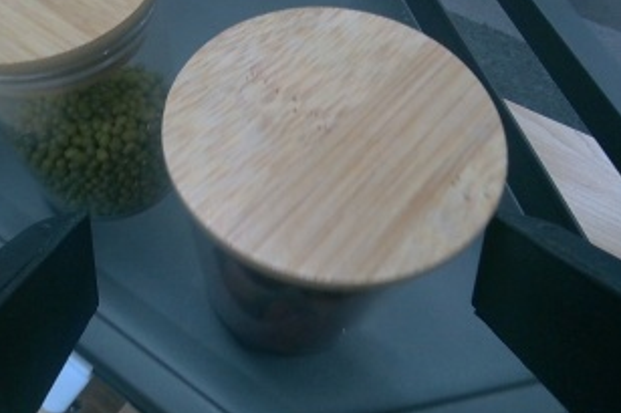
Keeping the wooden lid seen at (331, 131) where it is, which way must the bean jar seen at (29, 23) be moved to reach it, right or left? right
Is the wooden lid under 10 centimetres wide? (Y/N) Y
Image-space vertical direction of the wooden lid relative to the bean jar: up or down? down
